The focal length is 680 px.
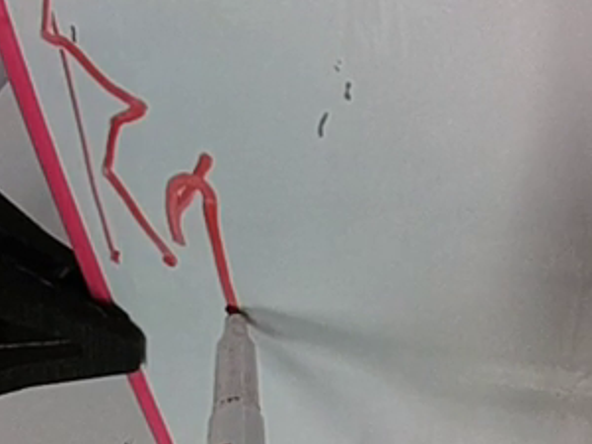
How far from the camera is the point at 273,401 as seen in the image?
0.527 ft

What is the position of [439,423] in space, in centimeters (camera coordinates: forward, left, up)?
(14.1, -3.1, -4.3)

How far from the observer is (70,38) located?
12.4cm

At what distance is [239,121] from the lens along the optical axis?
119 mm

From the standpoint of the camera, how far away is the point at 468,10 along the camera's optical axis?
0.091 m

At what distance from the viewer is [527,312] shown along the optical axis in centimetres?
11.6

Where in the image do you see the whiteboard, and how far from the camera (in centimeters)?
(514, 255), 11.1 centimeters

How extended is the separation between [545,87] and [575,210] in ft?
0.069

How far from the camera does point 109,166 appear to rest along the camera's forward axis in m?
0.139

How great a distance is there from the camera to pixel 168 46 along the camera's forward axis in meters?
0.116

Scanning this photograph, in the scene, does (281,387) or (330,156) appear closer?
(330,156)

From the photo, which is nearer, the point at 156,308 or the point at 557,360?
the point at 557,360

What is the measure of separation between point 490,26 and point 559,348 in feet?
0.198

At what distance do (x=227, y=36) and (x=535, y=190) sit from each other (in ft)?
0.182

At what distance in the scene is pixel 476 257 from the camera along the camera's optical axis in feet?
0.375

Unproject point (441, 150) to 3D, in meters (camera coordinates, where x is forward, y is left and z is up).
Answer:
(0.106, -0.023, 0.011)

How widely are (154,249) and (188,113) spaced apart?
0.038 meters

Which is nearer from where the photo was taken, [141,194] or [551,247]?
[551,247]
